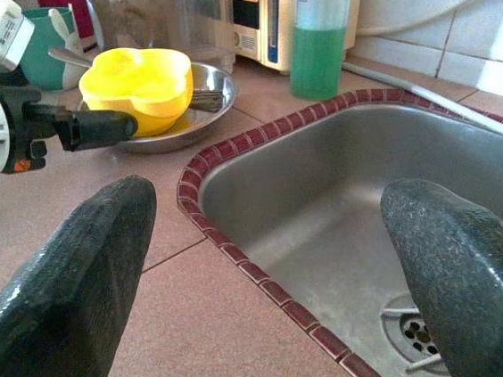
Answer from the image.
Would a ruler show the bowl as wider than 18 centimeters? Return a boolean.
false
Can you measure the bowl to the plate? Tell me briefly.
About 7.1 centimeters apart.
